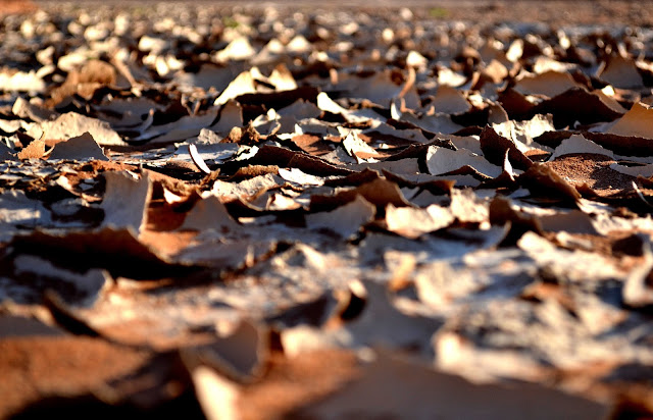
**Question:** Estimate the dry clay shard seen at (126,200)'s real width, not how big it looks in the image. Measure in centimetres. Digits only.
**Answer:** 3.5

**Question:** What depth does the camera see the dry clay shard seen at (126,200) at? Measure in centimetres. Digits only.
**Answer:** 74.0

